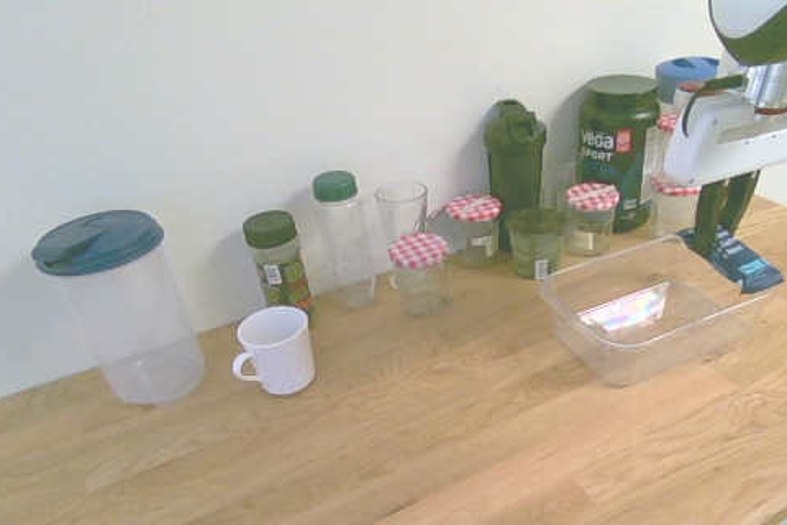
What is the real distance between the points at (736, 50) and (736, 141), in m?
0.149
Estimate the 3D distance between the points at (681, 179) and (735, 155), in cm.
6.6
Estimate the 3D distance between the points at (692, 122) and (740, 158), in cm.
8.1
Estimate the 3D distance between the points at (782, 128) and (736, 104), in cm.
9.4
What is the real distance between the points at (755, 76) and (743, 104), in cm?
2.5
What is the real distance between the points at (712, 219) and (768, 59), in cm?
22.2
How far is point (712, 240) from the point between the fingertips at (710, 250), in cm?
3.0
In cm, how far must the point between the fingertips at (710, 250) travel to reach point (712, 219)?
5.5
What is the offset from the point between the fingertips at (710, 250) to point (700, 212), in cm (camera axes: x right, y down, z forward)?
-2.4, -3.6, -3.5
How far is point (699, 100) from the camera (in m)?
0.583
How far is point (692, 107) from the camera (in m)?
0.584
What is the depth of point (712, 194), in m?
0.672
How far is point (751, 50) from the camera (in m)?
0.478
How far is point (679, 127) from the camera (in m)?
0.604
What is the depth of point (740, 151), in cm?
63.3
